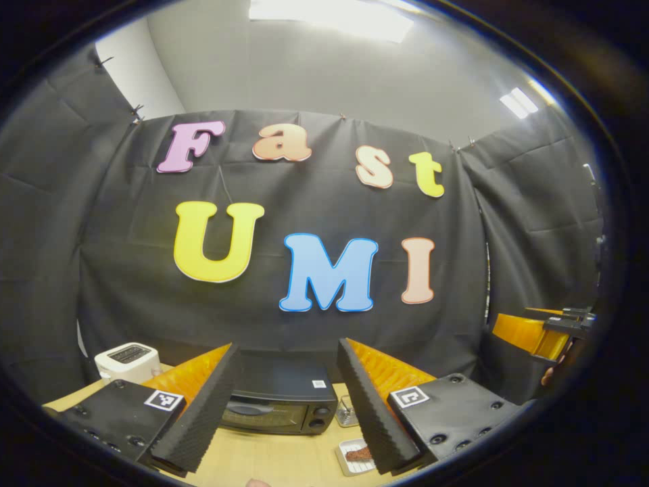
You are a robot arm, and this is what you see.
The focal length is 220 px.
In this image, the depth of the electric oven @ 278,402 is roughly 345 mm.
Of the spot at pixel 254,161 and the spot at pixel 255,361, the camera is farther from the spot at pixel 254,161.
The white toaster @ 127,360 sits 329 mm from the camera.
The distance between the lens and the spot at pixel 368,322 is 793 mm.
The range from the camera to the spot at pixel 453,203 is 964 mm.
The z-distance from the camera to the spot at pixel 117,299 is 544 mm.
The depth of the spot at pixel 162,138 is 708 mm.
